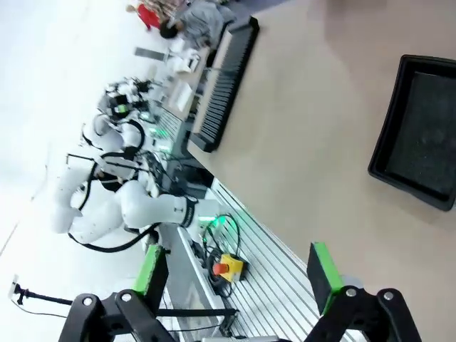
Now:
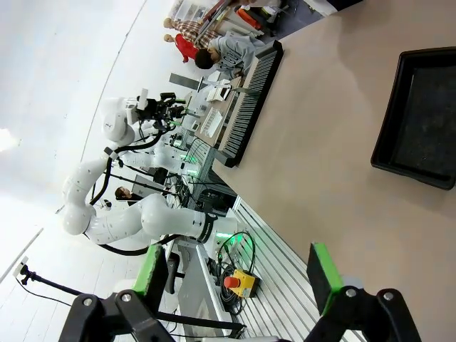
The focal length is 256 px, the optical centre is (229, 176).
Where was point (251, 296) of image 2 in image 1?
[240, 279]
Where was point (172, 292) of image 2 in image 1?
hidden
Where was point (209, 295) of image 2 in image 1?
[198, 281]
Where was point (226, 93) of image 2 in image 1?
[194, 65]
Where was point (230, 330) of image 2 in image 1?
[223, 316]
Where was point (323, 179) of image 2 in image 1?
[313, 177]
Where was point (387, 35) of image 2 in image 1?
[382, 26]
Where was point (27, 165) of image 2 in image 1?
out of view
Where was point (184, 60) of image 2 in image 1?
[147, 30]
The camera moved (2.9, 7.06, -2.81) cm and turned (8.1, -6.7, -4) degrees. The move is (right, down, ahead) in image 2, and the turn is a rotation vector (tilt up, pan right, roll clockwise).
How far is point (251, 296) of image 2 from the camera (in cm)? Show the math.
Same point in image 1: (240, 279)
Lens distortion: too large to triangulate
Estimated depth ≈ 80.7 cm
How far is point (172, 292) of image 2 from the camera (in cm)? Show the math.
Same point in image 1: hidden, so can't triangulate
Estimated depth ≈ 273.5 cm
